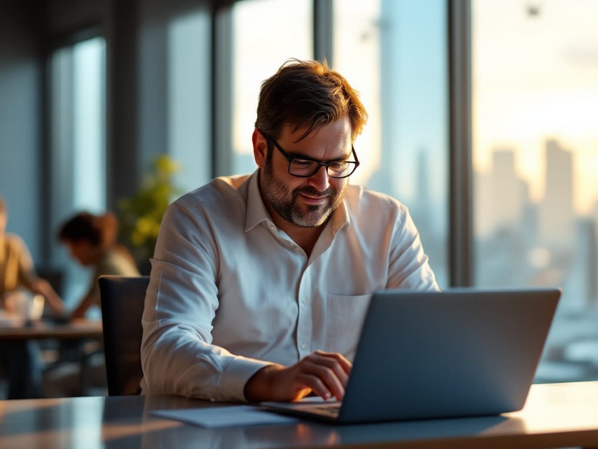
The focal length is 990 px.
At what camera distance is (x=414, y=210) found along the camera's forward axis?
5.17m

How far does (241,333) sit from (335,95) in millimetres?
544

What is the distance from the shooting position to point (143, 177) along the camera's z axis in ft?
24.6

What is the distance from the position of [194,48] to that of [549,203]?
3724mm

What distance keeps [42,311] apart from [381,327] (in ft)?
14.6

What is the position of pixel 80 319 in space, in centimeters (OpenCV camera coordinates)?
(-108, 47, 488)

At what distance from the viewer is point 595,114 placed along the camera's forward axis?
417 cm

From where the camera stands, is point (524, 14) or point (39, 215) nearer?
point (524, 14)

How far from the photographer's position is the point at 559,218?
4.36 meters

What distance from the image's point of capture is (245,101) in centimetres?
701

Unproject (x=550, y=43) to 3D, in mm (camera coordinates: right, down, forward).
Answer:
(1123, -807, 4406)

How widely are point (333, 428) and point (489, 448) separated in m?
0.22

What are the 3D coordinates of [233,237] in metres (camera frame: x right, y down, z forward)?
(-0.14, 0.03, 2.15)

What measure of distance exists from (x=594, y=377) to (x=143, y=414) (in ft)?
10.4

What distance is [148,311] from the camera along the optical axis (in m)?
1.98

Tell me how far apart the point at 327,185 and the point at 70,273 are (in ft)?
22.7

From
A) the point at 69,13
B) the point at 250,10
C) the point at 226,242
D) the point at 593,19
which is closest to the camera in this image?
the point at 226,242

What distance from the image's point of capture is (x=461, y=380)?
4.87 feet

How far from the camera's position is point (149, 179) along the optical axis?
706 cm

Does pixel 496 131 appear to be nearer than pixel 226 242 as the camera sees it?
No

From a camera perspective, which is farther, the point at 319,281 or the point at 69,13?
the point at 69,13

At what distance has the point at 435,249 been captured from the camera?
16.7ft

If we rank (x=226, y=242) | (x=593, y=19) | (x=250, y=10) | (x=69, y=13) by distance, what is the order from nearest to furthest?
(x=226, y=242)
(x=593, y=19)
(x=250, y=10)
(x=69, y=13)
